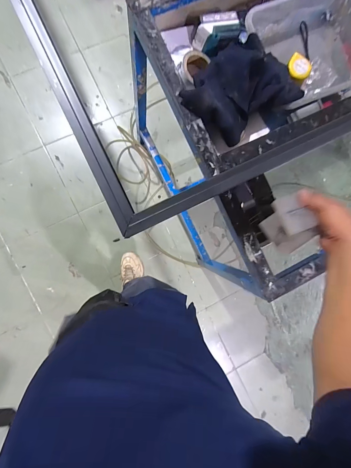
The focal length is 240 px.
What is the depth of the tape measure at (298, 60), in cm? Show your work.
Endpoints: (307, 25), (291, 77)
Real size ≈ 15.7 cm
Size in the image = sqrt((307 - 291)^2 + (77 - 25)^2) = 54 px
Distance = focal length * real size / size in the image = 240 * 15.7 / 54 = 69.8 cm
